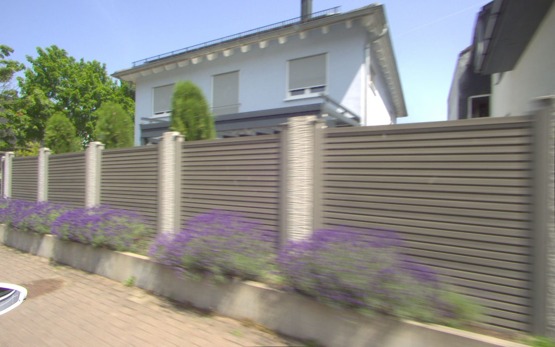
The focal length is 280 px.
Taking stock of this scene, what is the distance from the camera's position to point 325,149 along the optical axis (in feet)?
10.4

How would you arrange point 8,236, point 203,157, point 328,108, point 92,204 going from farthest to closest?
point 8,236, point 92,204, point 328,108, point 203,157

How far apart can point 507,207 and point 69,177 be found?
751cm

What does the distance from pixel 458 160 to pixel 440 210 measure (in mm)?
461

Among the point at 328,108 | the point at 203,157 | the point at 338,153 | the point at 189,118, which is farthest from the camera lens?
the point at 328,108

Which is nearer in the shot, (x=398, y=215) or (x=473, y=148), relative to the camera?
(x=473, y=148)

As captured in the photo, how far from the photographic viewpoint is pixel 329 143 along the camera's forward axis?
3.15m

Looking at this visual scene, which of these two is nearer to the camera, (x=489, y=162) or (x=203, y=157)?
(x=489, y=162)

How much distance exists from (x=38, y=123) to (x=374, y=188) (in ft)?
80.8

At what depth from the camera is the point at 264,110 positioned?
5.48 meters

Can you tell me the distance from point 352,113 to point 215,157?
4.30 m

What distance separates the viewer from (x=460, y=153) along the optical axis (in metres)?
2.53

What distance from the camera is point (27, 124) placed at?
759 inches

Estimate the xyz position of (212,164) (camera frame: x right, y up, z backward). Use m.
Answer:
(-0.94, 0.20, -4.05)

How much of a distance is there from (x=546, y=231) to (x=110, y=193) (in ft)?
20.2

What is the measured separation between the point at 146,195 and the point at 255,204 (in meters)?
2.28

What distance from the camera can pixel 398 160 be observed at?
9.16 ft

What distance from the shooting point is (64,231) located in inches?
179

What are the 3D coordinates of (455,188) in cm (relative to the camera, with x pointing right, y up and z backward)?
(159, -8, -254)

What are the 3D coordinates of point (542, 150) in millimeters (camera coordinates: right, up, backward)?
(2093, 215, -2246)

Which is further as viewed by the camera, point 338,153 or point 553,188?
point 338,153

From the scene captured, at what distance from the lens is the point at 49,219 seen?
17.7 ft

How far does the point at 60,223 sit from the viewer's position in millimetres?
4557
